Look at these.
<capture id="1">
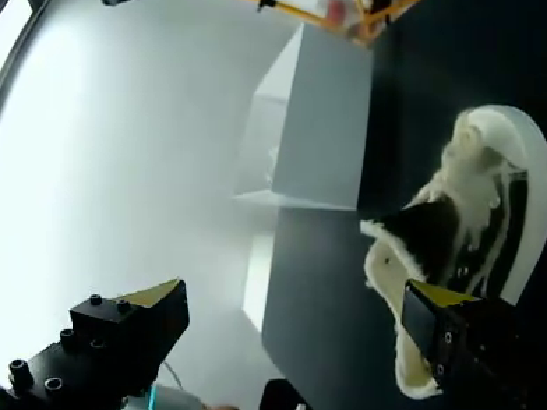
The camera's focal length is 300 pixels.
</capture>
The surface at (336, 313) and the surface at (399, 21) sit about 19.2in from each other.
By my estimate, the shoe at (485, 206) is 6.2in from the camera.
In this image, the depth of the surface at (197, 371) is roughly 58.1in.
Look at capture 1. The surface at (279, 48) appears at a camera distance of 67.9in.
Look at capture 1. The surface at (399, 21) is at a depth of 15.1in.
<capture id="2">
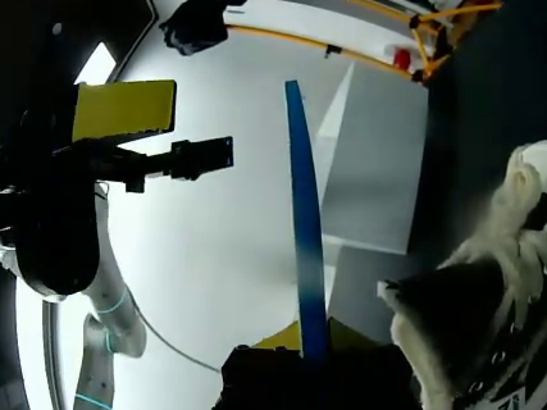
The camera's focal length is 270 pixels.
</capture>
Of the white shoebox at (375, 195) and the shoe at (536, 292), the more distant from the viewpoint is the white shoebox.
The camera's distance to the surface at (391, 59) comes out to 75.4in.
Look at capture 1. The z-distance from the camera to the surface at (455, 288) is 6.1in.
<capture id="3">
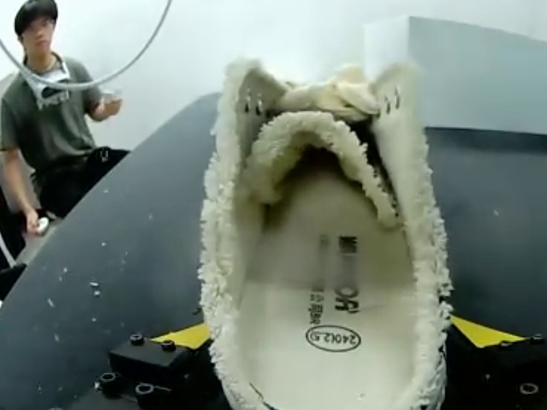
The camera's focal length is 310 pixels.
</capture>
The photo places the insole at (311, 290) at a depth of 4.2in.
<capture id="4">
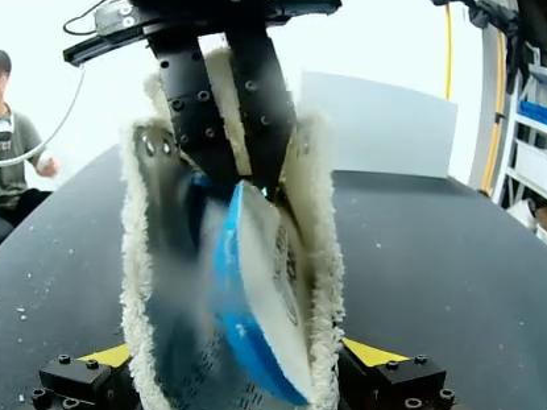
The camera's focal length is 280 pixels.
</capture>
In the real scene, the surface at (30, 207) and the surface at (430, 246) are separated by 54.3in, point to point.
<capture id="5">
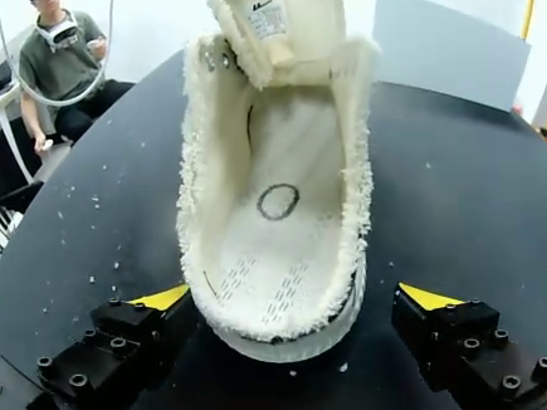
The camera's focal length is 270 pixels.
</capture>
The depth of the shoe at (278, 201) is 6.1in.
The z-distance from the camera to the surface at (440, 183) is 7.1in.
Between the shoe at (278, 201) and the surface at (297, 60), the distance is 4.1in.
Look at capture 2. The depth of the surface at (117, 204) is 60.8in.
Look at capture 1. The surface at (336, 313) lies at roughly 17.2in from the camera.
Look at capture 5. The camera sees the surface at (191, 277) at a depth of 3.3in.
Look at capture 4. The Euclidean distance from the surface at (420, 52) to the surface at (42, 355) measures 76.6in.
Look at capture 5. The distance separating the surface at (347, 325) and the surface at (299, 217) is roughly 2.5in.
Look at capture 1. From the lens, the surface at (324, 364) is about 17.2in away.
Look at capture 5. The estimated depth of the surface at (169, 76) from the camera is 14.9in.
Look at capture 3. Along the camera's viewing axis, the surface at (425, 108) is 13.3in out.
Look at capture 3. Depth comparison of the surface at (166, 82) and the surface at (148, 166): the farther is the surface at (166, 82).
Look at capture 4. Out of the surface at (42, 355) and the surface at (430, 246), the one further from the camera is the surface at (430, 246).
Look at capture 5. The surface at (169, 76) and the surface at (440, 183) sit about 16.3in from each other.
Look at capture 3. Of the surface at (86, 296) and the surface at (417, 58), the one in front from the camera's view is the surface at (86, 296).
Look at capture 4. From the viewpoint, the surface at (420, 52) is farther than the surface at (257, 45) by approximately 48.7in.
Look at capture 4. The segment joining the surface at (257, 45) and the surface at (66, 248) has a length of 8.5in.
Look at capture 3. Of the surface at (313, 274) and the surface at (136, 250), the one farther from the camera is the surface at (136, 250).
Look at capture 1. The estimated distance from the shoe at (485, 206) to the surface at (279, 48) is 73.7in.
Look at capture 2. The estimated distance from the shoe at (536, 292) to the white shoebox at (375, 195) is 11.4in.
